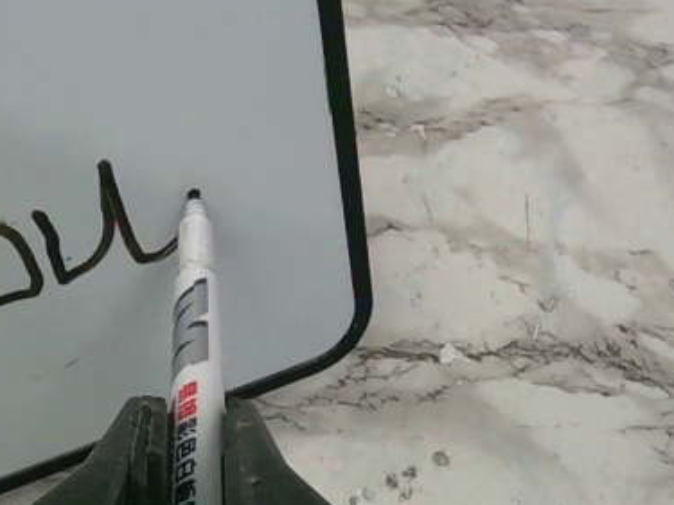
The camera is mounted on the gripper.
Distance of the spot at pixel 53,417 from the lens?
around 8.1 inches
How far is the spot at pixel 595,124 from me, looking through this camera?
around 13.1 inches
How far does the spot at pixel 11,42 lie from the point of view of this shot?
around 6.1 inches
